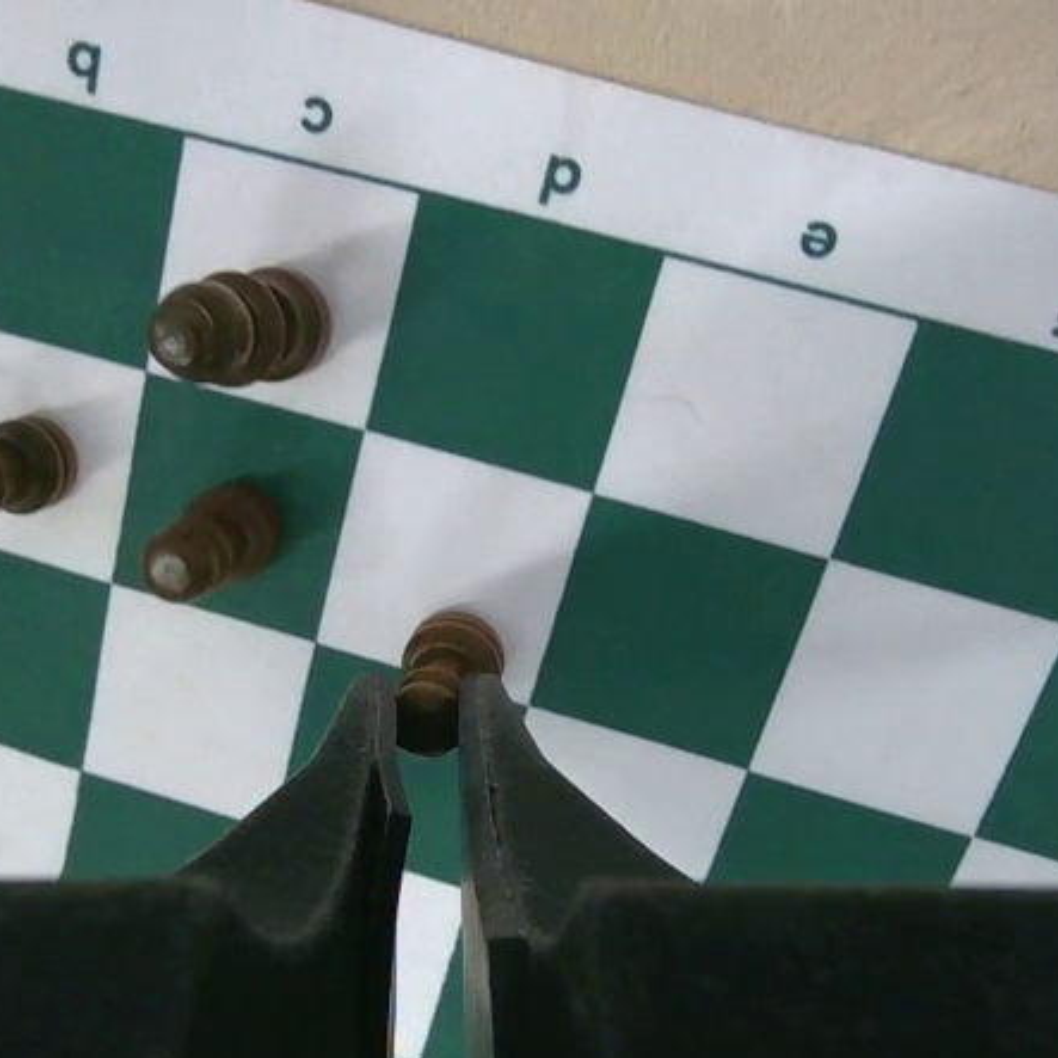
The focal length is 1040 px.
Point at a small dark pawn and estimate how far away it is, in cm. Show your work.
Position in the image: (216, 548)
Edges: (192, 505), (230, 582)
Span in pixels = sqrt((230 - 192)**2 + (582 - 505)**2) = 86 px
Real span ~ 1.3 cm
Distance = focal length * real span / span in pixels = 1040 * 1.3 / 86 = 15.7 cm
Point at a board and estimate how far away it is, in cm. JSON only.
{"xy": [903, 464], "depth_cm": 15.2}
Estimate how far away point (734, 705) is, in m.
0.166
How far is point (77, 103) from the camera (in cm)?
15.7
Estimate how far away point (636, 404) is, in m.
0.156
